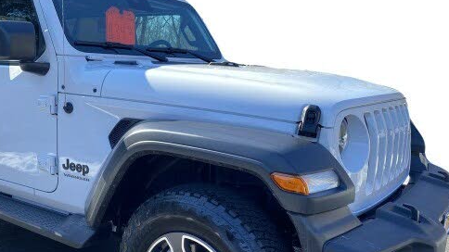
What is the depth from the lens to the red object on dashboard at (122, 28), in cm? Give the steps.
Opposite edges: (115, 6), (115, 43)
Actual span across the line of sight: about 25.3 cm
Span in the image = 43 - 6 = 37 px
Focal length: about 520 px
Depth = focal length * actual span / span in the image = 520 * 25.3 / 37 = 355.6 cm
